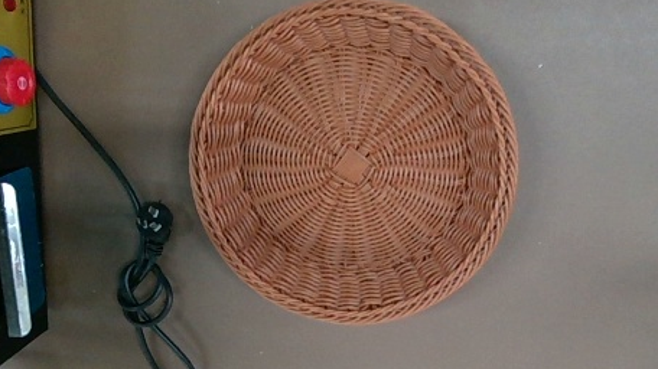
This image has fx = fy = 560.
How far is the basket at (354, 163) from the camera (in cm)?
49.8
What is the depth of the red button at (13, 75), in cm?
47.5
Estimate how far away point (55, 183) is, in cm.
58.8
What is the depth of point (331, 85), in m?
0.514
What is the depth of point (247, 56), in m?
0.479
